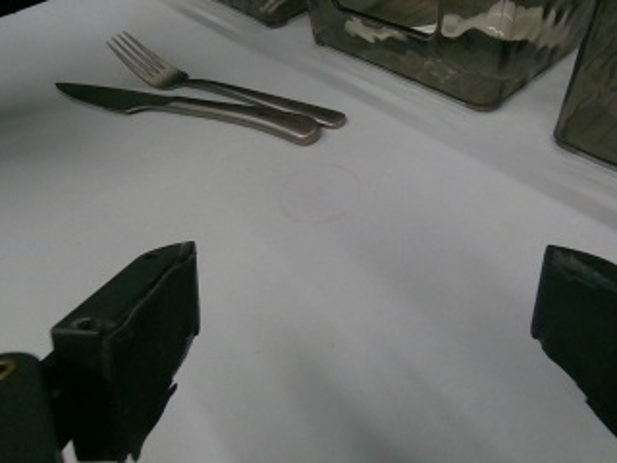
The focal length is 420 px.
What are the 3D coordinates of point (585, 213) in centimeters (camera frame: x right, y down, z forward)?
(11.0, -0.7, 16.2)

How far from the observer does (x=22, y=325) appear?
18.3 cm

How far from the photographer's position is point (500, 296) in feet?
0.483

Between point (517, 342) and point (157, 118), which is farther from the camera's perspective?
point (157, 118)

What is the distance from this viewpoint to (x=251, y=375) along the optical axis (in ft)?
0.483

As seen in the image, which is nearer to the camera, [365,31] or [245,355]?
[245,355]

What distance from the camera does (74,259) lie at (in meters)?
0.203

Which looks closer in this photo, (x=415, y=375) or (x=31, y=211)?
(x=415, y=375)

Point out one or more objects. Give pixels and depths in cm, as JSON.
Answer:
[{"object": "knife", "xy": [195, 107], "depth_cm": 26.4}, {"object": "fork", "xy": [170, 74], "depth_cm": 30.2}]

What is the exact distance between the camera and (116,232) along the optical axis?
21.0 centimetres

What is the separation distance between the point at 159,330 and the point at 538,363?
116mm

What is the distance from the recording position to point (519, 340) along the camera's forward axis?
136mm

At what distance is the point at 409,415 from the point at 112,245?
0.155 metres

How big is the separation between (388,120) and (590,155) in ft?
0.319

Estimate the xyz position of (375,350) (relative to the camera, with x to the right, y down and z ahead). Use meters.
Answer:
(0.023, 0.041, 0.144)

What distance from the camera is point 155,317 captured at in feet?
0.246

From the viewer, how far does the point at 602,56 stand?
156 mm

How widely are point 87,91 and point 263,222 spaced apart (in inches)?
8.16
